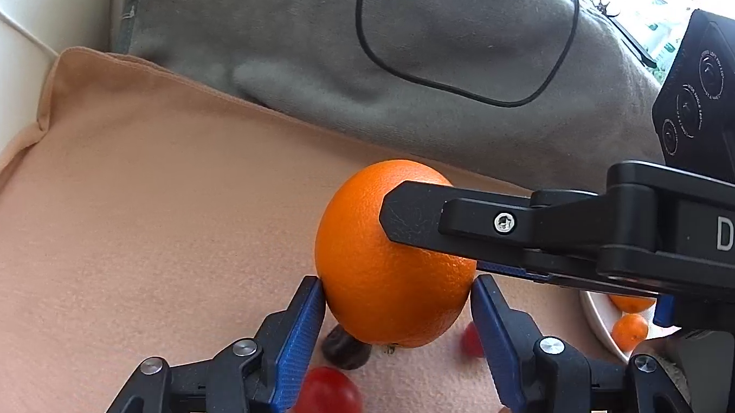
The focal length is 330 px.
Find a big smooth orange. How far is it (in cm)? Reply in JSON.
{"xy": [388, 291], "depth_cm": 10.2}
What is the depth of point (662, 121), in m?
0.13
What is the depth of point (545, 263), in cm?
7.2
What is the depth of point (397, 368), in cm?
16.5
